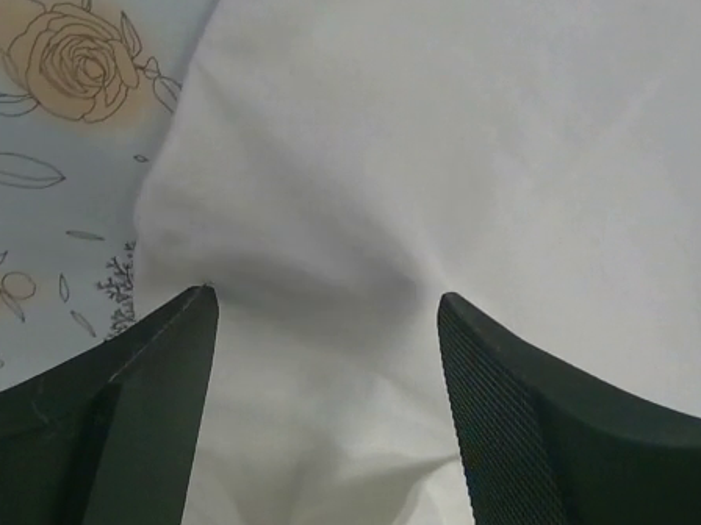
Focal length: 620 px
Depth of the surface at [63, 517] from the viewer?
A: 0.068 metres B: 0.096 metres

A

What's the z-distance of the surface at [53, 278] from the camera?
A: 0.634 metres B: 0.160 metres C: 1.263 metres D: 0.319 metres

B

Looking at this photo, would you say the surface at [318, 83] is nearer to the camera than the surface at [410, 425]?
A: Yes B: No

A

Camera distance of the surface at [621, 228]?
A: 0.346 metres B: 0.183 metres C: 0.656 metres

B

